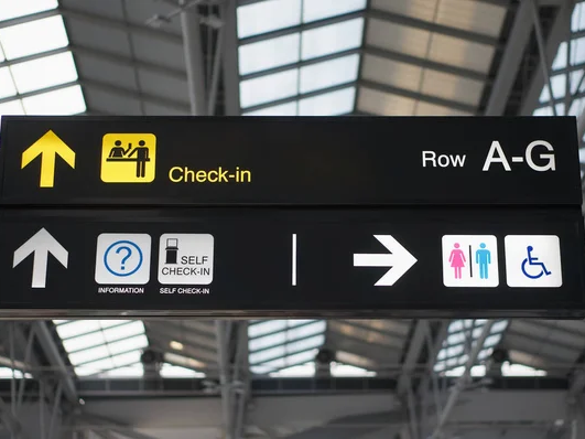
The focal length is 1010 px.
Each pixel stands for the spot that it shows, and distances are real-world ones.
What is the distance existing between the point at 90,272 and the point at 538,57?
16218mm

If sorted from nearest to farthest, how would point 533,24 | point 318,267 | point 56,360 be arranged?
1. point 318,267
2. point 533,24
3. point 56,360

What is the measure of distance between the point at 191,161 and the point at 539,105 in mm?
17436

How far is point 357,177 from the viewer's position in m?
5.63

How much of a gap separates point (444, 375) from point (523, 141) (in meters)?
31.6

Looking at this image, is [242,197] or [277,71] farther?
[277,71]

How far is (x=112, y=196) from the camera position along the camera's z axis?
5579mm

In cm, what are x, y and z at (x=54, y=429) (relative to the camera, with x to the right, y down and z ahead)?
(-910, 802, 3858)

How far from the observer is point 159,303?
5.35 metres

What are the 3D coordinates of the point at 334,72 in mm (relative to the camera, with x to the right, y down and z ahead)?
(952, -3343, 22884)

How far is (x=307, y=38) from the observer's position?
2106 centimetres

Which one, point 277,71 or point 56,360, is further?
point 56,360

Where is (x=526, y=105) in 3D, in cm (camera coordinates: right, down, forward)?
(488, -238, 2102)

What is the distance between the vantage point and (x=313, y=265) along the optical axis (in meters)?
5.41

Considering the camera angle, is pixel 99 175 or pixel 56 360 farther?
pixel 56 360

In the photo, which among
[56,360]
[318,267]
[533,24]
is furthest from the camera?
[56,360]

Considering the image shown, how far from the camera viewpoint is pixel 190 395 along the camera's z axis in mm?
40097

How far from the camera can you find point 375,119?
5754 millimetres

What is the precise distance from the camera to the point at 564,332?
36639 mm

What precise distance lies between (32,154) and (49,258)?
635 millimetres

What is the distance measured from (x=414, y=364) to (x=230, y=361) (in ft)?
22.8

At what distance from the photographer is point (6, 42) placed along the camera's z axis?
20.8m

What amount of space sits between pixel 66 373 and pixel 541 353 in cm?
1810
